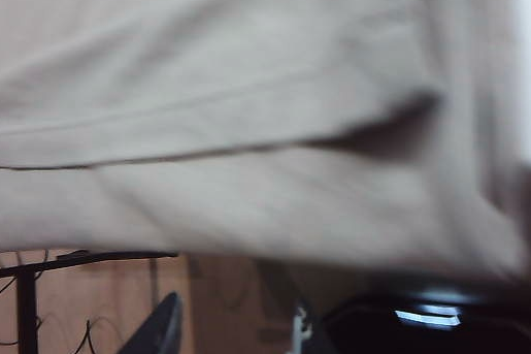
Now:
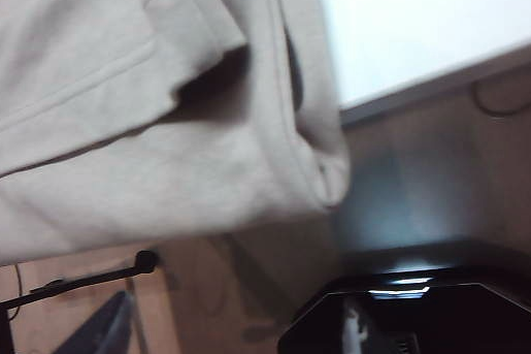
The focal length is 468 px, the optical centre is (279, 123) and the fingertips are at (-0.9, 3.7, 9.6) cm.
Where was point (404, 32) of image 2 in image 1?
out of view
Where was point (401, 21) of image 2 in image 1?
out of view
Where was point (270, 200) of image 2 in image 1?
[431, 251]
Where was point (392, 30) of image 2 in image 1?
out of view
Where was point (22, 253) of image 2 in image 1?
[110, 242]
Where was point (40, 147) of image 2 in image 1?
[155, 143]
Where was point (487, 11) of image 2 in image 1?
out of view
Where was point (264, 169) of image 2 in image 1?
[430, 218]
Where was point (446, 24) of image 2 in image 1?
out of view
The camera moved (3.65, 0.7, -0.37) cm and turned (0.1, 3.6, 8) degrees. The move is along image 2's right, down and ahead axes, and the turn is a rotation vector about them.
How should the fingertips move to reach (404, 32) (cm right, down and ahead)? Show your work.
Same point in image 1: out of view, so can't triangulate
Depth by eye: about 11.1 cm
Right of the camera = (x - centre x) * depth / focal length = (404 - 279) * 11.1 / 468 = 3.0 cm
Down from the camera = (y - centre y) * depth / focal length = (32 - 123) * 11.1 / 468 = -2.2 cm
From the fingertips = (right, down, depth) - fingertips = (3.0, -2.2, 11.1) - (-0.9, 3.7, 9.6) = (3.9, -5.9, 1.5) cm
Between the fingers? no
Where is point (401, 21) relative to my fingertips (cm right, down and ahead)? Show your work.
Same point in image 1: out of view, so can't triangulate
Depth by eye: about 11.2 cm
Right of the camera = (x - centre x) * depth / focal length = (401 - 279) * 11.2 / 468 = 2.9 cm
Down from the camera = (y - centre y) * depth / focal length = (21 - 123) * 11.2 / 468 = -2.4 cm
From the fingertips = (right, down, depth) - fingertips = (2.9, -2.4, 11.2) - (-0.9, 3.7, 9.6) = (3.8, -6.1, 1.6) cm
Between the fingers? no
